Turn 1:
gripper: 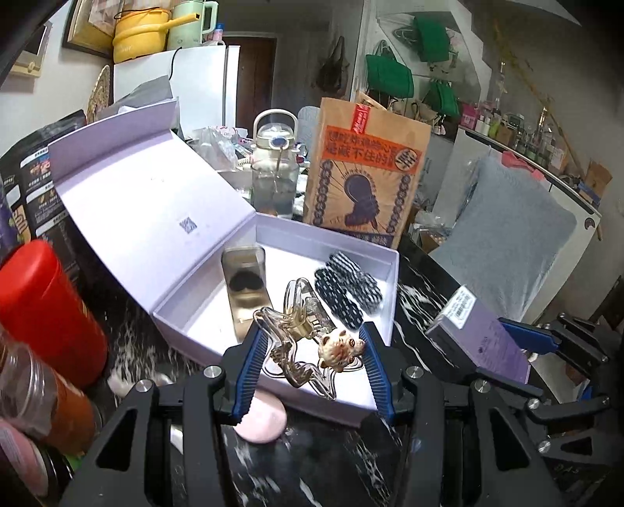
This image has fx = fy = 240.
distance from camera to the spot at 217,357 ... 18.6 centimetres
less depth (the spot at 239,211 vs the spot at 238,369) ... the spot at 238,369
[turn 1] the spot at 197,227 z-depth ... 27.2 centimetres
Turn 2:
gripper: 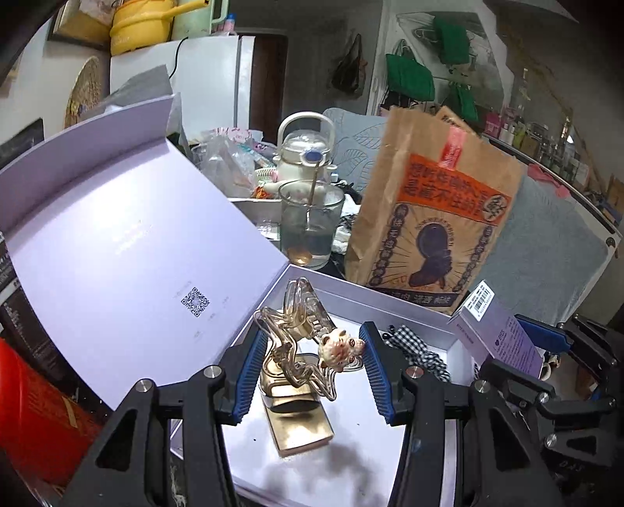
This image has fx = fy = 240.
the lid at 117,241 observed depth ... 14.7 centimetres
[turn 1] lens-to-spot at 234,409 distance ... 6.5 centimetres
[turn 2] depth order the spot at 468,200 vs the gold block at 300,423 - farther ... the spot at 468,200
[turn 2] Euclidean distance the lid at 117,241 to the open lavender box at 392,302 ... 27.0 centimetres
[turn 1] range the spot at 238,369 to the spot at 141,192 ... 27.2 centimetres
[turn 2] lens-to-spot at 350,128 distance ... 65.7 centimetres
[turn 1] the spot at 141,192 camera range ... 23.3 centimetres
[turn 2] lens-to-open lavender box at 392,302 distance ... 24.5 centimetres
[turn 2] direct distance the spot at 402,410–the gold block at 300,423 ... 12.3 centimetres
